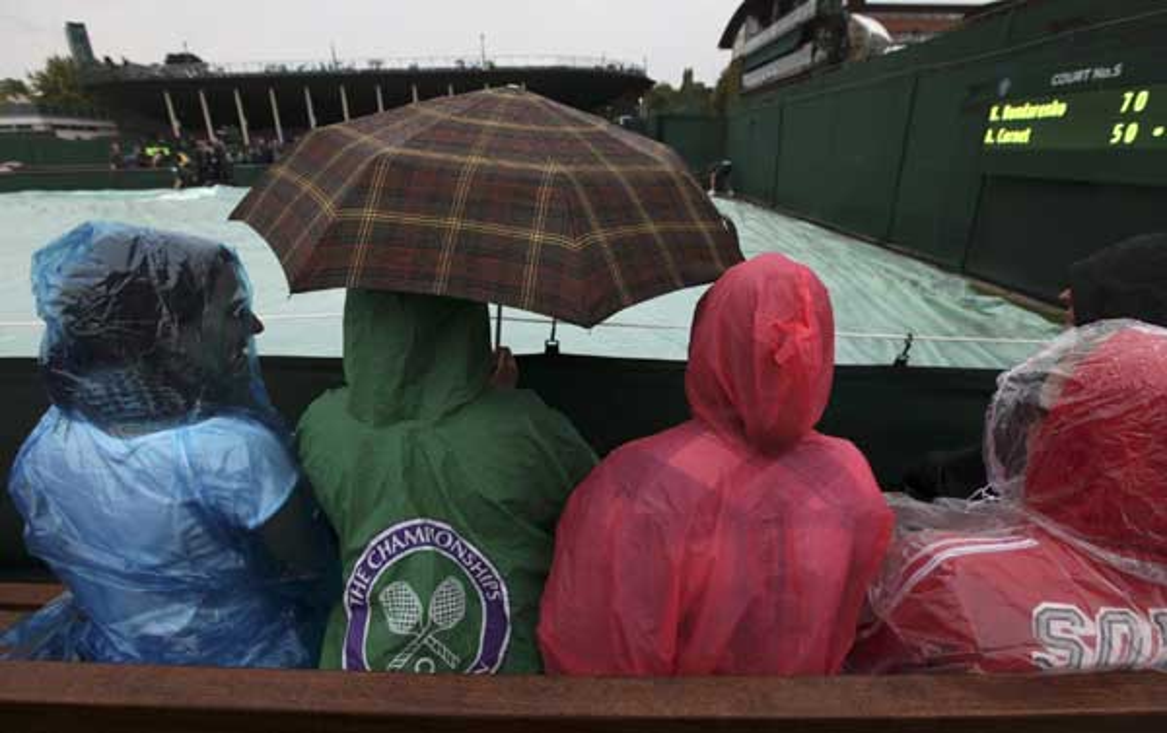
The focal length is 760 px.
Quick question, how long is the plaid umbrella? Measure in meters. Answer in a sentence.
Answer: I'd put the plaid umbrella at 0.95m.
